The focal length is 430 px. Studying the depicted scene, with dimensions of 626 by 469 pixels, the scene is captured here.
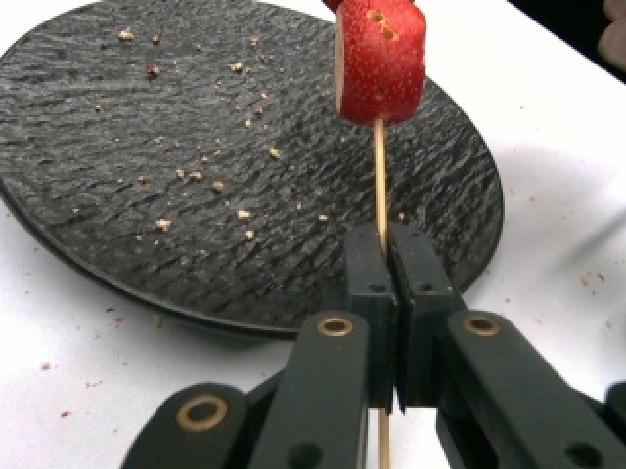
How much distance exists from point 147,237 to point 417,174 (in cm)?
12.2

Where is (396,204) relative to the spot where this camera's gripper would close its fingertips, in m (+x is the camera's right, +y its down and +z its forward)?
(0.020, -0.021, 0.070)

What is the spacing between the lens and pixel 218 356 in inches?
5.25

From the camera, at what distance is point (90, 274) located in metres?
0.12

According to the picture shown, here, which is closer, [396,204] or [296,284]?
[296,284]

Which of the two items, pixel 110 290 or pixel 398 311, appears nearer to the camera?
pixel 398 311

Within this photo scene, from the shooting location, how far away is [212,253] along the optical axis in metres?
0.14

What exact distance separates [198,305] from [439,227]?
0.10m

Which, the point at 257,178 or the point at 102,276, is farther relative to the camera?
the point at 257,178

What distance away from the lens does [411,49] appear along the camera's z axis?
3.70 inches

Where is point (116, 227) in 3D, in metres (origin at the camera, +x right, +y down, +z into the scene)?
(-0.060, -0.002, 0.133)

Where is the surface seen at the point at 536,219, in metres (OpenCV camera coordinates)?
(0.121, -0.008, 0.222)

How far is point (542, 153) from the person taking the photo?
10.59 inches

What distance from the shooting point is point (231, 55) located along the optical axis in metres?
0.22

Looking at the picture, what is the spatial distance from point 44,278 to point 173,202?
0.149 feet

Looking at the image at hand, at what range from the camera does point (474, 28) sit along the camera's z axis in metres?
0.38

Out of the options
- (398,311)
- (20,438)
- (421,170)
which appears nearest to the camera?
(398,311)

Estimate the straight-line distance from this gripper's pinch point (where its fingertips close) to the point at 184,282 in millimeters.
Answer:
55

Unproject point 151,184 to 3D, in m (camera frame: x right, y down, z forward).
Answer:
(-0.057, -0.018, 0.154)

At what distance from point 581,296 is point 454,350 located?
0.16 meters

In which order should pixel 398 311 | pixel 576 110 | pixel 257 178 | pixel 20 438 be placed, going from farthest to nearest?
pixel 576 110 > pixel 257 178 > pixel 20 438 > pixel 398 311

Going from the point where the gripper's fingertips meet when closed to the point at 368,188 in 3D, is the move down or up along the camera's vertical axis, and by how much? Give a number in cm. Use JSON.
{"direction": "up", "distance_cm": 2.8}

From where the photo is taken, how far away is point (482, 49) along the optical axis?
35.3cm

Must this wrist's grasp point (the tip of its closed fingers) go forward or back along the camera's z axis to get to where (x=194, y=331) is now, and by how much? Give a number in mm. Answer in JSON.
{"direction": "forward", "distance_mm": 24}

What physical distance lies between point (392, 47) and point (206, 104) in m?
0.12

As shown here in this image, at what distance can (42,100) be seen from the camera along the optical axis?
15.8 cm
